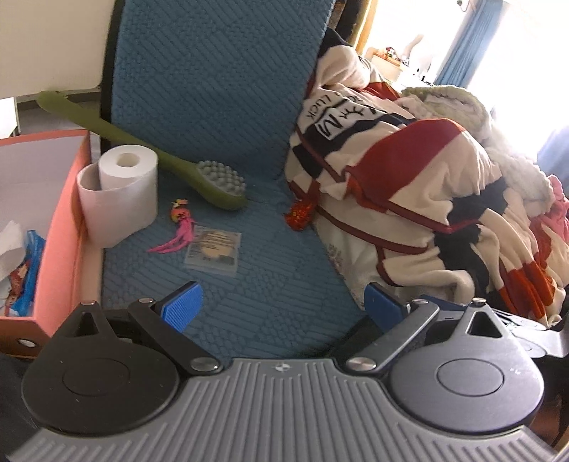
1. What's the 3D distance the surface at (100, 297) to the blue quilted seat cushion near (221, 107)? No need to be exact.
366 mm
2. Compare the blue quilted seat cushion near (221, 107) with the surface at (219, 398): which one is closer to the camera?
the surface at (219, 398)
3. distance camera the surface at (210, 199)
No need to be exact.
435 mm
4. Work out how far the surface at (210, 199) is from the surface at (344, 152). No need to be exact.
238 mm
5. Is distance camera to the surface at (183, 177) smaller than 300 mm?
no
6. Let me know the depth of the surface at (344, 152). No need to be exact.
437 mm
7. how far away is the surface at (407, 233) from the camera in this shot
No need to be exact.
346 mm
